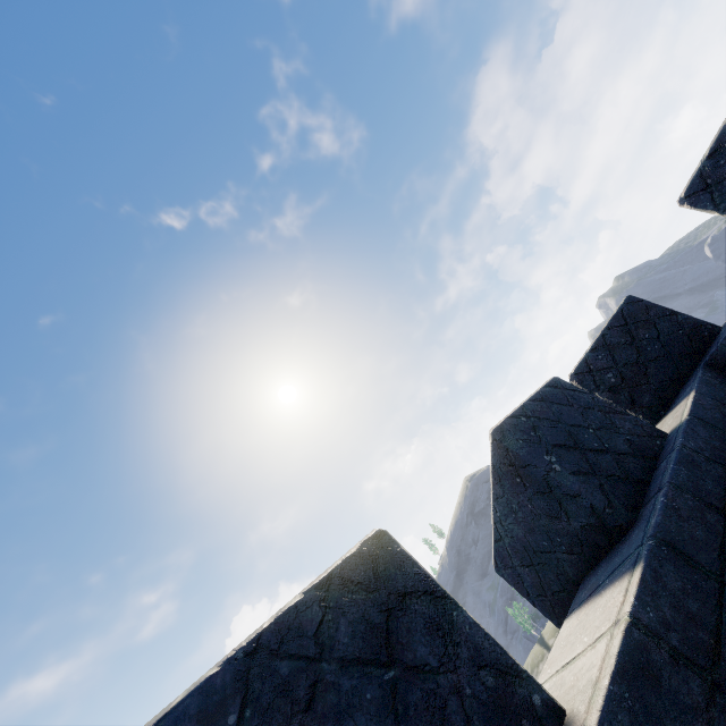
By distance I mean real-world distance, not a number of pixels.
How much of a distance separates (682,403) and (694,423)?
0.80 m

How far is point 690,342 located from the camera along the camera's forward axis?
409cm

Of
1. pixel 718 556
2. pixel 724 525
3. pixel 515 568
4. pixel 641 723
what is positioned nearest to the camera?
pixel 641 723

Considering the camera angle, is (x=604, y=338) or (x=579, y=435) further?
(x=604, y=338)

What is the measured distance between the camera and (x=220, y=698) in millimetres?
1230

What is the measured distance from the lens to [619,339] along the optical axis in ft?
14.4

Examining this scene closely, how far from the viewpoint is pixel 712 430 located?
105 inches

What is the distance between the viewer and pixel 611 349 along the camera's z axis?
437cm

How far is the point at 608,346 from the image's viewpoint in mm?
4395

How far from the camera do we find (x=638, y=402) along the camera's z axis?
406 centimetres

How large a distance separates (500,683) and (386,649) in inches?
17.8

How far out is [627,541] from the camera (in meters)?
2.07

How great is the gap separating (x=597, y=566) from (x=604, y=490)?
1.64 ft

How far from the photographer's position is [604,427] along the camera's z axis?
2951mm

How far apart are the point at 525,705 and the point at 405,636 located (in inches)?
18.9

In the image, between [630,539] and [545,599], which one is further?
[545,599]

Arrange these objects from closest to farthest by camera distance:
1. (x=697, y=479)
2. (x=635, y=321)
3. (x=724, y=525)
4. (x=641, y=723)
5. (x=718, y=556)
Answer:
(x=641, y=723), (x=718, y=556), (x=724, y=525), (x=697, y=479), (x=635, y=321)

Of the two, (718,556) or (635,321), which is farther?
(635,321)

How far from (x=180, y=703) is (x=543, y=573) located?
2.50m

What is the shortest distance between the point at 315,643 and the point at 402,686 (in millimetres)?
350

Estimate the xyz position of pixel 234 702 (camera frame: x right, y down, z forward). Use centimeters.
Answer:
(-44, 115, 123)

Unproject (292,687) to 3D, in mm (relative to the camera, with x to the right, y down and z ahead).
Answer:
(-251, 1149, 1283)

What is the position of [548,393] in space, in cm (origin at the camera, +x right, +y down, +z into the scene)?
(166, 27, 325)
